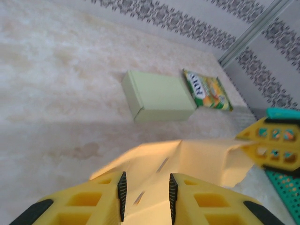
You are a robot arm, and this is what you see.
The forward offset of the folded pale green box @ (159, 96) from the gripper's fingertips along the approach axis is 29.9 centimetres.
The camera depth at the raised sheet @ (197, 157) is 14.2 centimetres.
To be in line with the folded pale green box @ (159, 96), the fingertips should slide 2.4 centimetres right.
